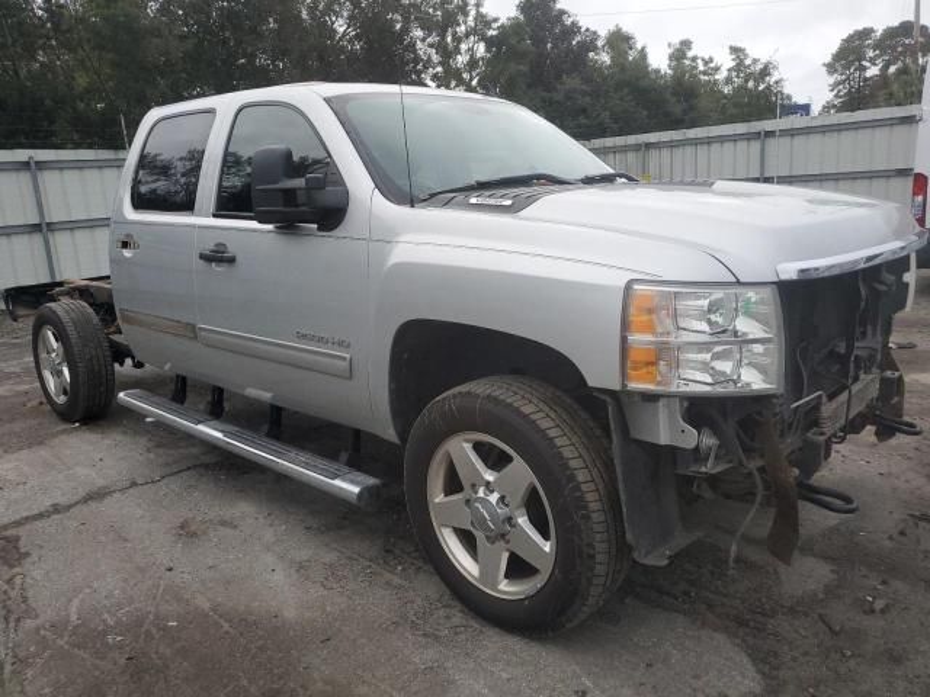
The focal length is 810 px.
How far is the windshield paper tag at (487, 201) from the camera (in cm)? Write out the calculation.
Edge pixels: (468, 200), (513, 202)
True size ≈ 16.2 cm
Size in the image = √((513 − 468)² + (202 − 200)²) = 45 px
Depth = focal length × true size ÷ size in the image = 810 × 16.2 ÷ 45 = 291.6 cm
